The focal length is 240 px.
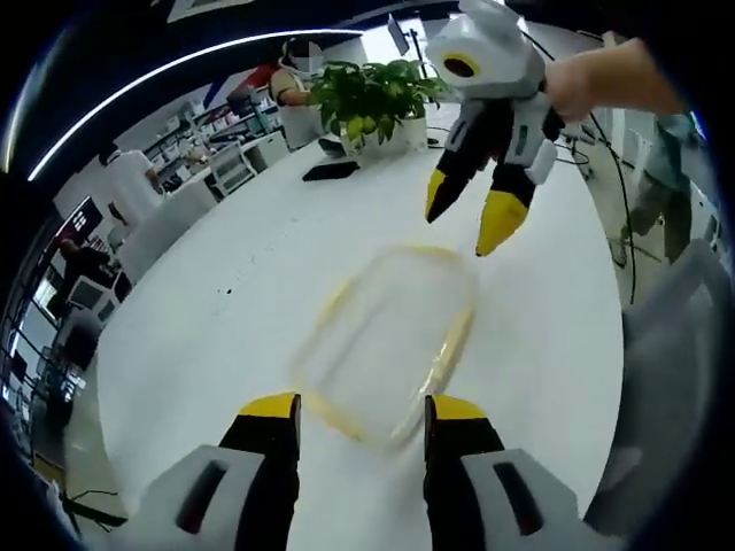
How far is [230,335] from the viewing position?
316 mm

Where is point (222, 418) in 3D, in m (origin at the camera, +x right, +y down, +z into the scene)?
(-0.172, 0.163, 0.226)

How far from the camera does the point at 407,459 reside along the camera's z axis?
0.17m

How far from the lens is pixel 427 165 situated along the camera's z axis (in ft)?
1.76

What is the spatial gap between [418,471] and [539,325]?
19.3cm

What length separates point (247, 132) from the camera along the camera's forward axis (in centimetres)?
358.4

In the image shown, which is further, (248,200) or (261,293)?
(248,200)

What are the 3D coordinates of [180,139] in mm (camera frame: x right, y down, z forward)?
(-3614, -2875, 3125)

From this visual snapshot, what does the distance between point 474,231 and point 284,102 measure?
4.468 ft

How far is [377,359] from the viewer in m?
0.24

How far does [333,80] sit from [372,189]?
338 mm

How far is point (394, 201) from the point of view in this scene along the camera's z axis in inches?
17.71

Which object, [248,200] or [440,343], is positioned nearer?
[440,343]

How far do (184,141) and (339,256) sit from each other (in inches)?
206.60

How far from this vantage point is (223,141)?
356.2cm

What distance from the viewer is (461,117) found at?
0.17 metres

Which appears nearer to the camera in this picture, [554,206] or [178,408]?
[178,408]

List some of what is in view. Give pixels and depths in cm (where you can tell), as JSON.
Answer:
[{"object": "clear plastic container", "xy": [385, 339]}, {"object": "dark phone", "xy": [333, 170], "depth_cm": 64.5}, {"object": "potted plant", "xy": [373, 96], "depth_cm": 47.7}, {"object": "grey chair", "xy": [679, 343]}, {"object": "white table", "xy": [230, 332], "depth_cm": 32.0}]
